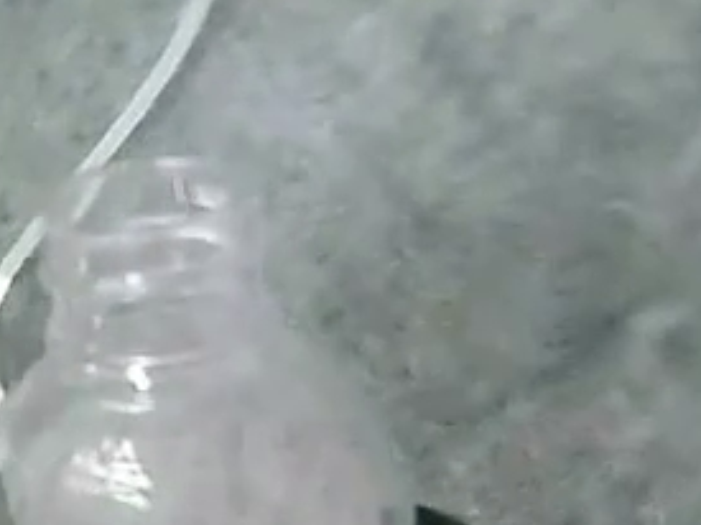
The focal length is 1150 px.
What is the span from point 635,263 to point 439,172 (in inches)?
1.73

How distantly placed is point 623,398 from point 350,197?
0.069 metres

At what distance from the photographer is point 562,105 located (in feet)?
0.739

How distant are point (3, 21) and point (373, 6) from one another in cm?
6.6

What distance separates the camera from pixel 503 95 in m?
0.222

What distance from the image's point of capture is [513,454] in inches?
9.03

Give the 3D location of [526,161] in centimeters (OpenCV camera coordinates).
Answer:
(3.3, -1.9, 22.5)

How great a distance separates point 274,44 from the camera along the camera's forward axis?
210mm

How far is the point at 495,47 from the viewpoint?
22.1cm

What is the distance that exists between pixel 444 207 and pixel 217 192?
1.70 inches

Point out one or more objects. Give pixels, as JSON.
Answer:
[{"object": "clear bottle", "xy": [149, 342]}]

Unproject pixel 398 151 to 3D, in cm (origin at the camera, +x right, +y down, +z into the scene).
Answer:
(0.9, -2.0, 21.8)

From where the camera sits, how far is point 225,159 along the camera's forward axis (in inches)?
8.25

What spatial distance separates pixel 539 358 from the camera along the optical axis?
0.751ft

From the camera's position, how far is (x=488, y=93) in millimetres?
221
